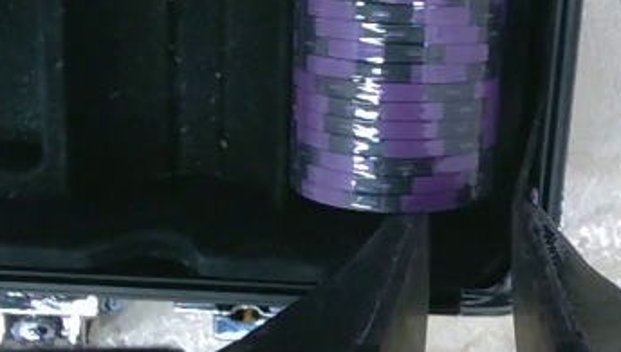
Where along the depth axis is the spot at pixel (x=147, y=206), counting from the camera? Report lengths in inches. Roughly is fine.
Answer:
Maybe 7 in.
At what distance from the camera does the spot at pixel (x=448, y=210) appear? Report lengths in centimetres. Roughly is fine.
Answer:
15 cm from the camera.
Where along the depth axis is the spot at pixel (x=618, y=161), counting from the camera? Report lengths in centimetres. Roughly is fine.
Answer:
The depth is 18 cm.
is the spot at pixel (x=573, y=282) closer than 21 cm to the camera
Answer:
yes
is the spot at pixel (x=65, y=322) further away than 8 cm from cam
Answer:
yes
